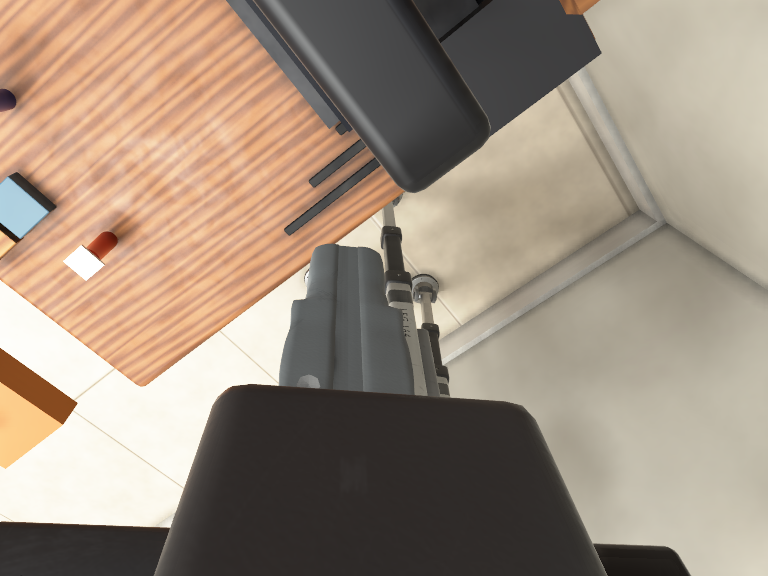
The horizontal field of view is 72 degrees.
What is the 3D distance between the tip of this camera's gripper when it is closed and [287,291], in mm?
1456

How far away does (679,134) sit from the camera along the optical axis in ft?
3.30

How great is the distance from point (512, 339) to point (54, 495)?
1749 mm

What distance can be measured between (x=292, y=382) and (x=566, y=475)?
112.9cm

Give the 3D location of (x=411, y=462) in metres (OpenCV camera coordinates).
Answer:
(0.002, 0.014, 0.043)

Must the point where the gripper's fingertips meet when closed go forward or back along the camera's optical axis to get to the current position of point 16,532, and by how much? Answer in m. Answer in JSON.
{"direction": "back", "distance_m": 0.112}

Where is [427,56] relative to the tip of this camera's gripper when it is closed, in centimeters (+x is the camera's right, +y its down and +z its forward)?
(2.7, -7.2, 0.9)

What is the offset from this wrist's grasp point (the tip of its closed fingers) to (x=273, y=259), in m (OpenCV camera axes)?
(-0.143, -0.034, 0.572)

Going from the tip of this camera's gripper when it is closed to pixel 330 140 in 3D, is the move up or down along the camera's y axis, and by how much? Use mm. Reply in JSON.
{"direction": "up", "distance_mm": 182}

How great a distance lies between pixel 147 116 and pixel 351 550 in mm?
708

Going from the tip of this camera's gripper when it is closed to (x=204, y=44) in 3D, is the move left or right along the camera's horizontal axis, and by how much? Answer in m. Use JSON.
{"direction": "left", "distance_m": 0.196}

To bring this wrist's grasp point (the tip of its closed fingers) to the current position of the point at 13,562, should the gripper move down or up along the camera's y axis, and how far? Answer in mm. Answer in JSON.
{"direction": "down", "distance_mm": 34}

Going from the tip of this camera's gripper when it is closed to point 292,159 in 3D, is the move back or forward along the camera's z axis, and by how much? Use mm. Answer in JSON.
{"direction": "forward", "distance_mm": 508}

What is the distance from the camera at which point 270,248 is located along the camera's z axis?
0.73 m

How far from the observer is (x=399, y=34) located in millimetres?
173

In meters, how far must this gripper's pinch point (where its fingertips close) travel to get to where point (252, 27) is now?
0.53

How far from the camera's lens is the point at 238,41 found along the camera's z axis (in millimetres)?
609

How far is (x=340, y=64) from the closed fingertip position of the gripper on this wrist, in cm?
6.9

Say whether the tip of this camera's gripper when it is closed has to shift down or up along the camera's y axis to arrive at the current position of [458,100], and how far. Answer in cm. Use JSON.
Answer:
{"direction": "up", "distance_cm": 6.0}

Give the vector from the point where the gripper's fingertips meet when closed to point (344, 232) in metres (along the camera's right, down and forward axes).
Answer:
(-0.042, -0.071, 0.561)
